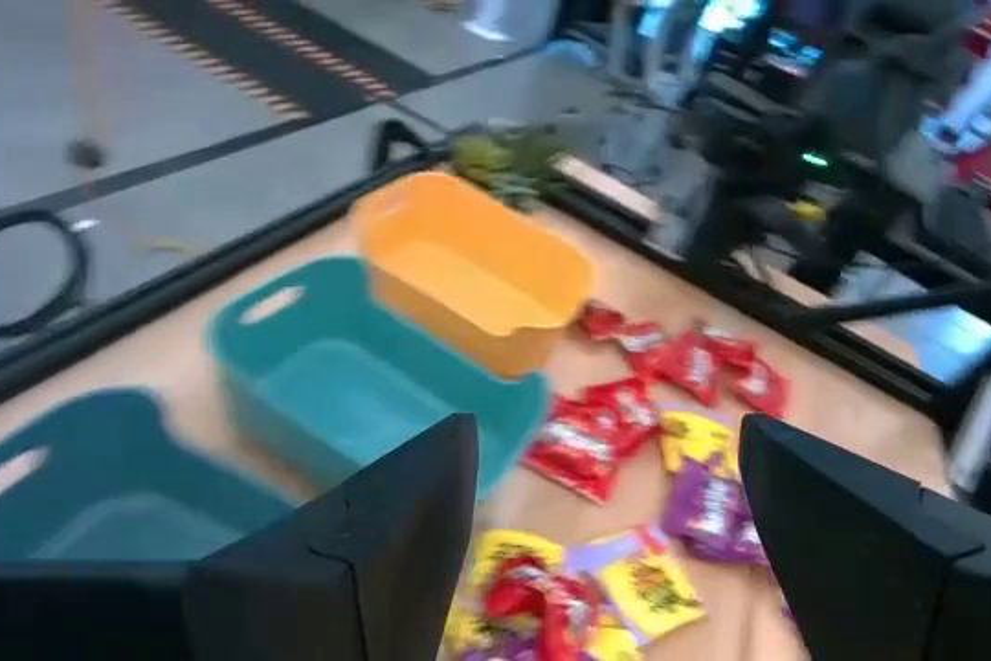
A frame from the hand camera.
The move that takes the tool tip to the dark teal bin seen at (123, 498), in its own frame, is 0.260 m left, 0.143 m down and 0.183 m forward.
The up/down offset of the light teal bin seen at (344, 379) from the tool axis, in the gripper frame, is 0.131 m down.
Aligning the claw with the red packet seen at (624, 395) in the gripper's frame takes 0.041 m right and 0.181 m down.
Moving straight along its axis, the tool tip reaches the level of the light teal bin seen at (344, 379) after 0.321 m.
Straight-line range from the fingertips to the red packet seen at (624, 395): 0.439 m.
